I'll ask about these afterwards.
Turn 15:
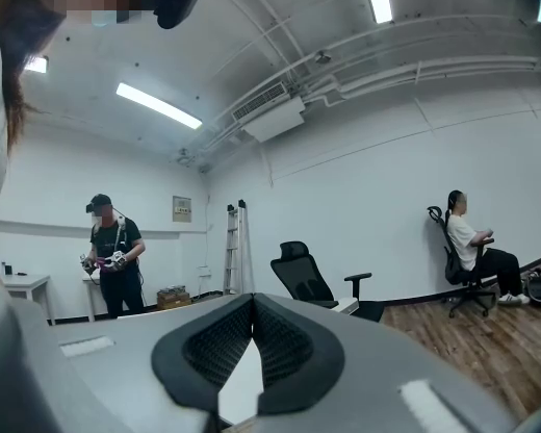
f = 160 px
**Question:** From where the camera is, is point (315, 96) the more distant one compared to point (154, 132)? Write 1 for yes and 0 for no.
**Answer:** 0

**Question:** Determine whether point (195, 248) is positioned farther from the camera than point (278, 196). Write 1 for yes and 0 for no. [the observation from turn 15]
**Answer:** 1

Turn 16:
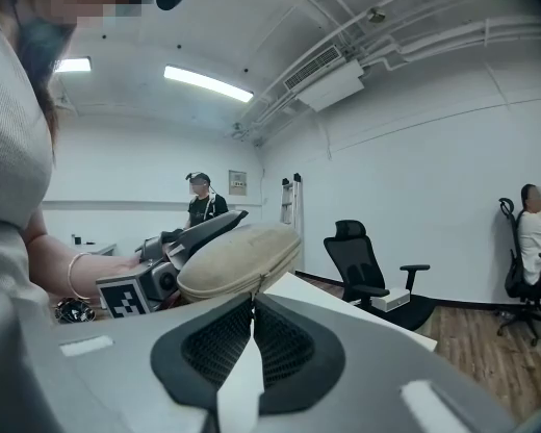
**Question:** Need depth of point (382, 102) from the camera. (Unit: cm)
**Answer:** 162cm

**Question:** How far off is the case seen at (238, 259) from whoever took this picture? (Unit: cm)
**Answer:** 13cm

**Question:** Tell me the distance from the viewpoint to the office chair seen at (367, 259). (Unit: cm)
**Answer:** 121cm

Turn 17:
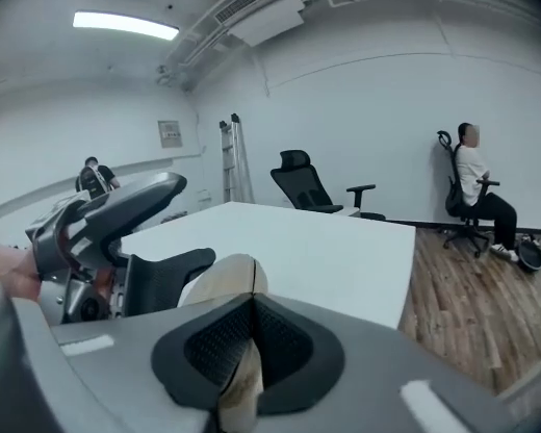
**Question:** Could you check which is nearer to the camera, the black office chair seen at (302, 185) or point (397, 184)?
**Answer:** the black office chair seen at (302, 185)

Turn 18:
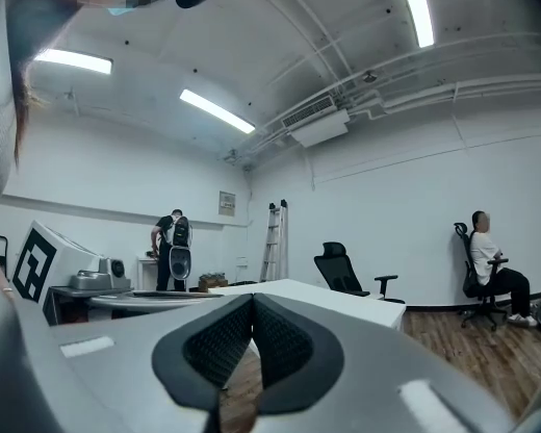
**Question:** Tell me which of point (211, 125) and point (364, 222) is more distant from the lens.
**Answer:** point (211, 125)

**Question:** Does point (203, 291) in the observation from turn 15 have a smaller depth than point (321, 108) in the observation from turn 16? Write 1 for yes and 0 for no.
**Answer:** 0

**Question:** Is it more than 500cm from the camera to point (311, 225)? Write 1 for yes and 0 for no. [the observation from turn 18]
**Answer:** 0

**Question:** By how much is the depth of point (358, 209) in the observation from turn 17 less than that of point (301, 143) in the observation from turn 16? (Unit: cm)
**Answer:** 164cm

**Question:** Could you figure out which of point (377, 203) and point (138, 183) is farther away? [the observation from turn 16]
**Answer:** point (138, 183)

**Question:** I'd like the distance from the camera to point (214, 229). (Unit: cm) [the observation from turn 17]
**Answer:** 47cm

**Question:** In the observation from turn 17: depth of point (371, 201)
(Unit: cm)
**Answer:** 182cm

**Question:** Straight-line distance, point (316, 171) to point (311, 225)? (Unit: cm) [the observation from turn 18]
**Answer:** 100cm

